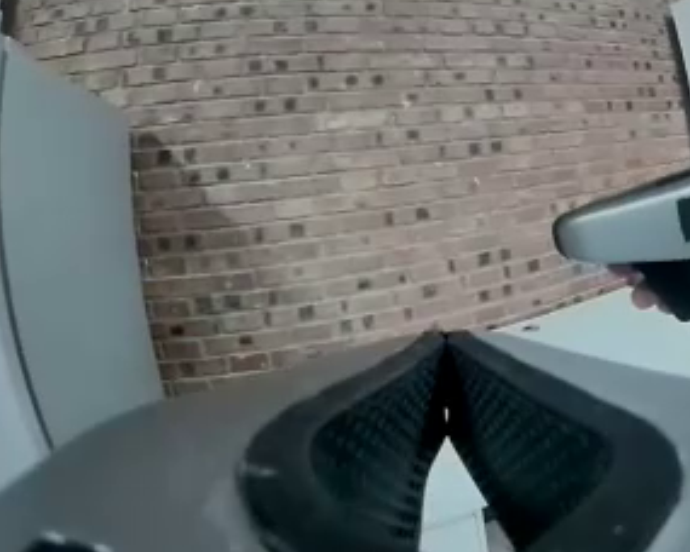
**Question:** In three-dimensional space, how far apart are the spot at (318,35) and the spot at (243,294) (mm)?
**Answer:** That's roughly 795 mm.

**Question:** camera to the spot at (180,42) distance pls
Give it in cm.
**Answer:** That's 93.4 cm.

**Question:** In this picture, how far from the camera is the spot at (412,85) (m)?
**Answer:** 1.007 m.

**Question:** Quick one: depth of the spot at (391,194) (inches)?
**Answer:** The depth is 42.3 in.

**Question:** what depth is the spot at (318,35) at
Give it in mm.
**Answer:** Its depth is about 955 mm.

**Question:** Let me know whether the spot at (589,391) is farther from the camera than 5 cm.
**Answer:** Yes.

